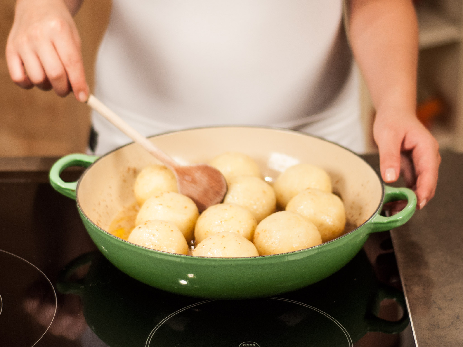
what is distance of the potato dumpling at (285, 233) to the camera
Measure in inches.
23.4 in
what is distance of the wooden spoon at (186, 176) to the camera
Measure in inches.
27.2 in
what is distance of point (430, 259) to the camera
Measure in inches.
24.7 in
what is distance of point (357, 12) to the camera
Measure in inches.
32.6 in
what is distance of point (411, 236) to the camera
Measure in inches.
26.1 in
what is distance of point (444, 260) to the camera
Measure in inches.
24.6 in
